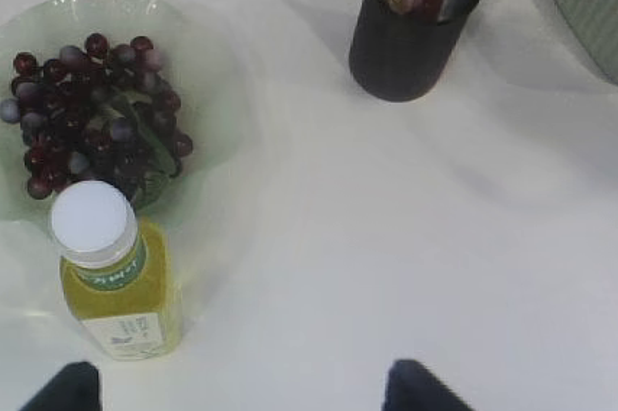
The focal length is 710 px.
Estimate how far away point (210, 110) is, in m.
0.561
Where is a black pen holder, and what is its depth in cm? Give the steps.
Position in the image: (400, 51)
Edge pixels: (361, 11), (457, 36)
Apparent size = sqrt((457 - 361)^2 + (36 - 11)^2) = 99 px
Real size: about 7.4 cm
Depth = focal length * real size / apparent size = 710 * 7.4 / 99 = 53.1 cm
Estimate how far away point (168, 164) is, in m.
0.528
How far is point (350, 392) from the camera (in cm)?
51.0
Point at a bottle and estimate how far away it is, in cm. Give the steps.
Position in the image: (117, 285)
Edge pixels: (61, 282), (166, 257)
Apparent size = sqrt((166 - 61)^2 + (282 - 257)^2) = 108 px
Real size: about 6.1 cm
Depth = focal length * real size / apparent size = 710 * 6.1 / 108 = 40.1 cm
